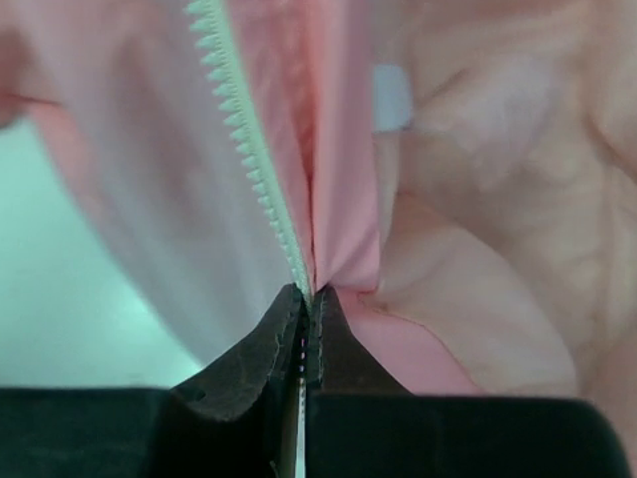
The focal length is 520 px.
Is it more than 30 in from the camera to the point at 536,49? Nope
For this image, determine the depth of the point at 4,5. 12.8 in
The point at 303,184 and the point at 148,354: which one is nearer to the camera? The point at 303,184
